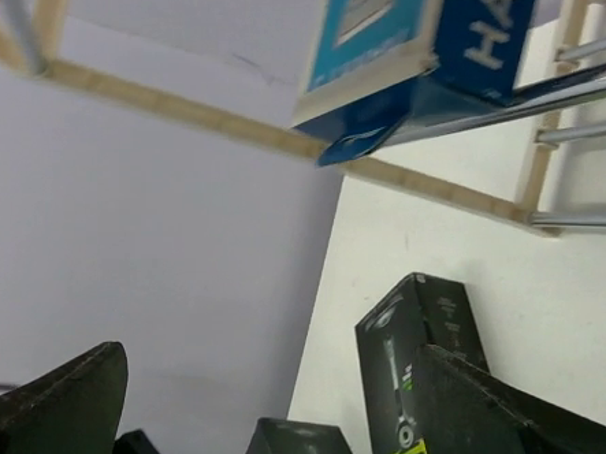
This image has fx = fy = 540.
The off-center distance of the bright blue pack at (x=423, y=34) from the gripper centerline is 4.9 centimeters to the right.
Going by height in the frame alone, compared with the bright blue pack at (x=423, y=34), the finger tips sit lower.
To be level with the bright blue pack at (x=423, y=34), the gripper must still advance 7.7 centimeters.
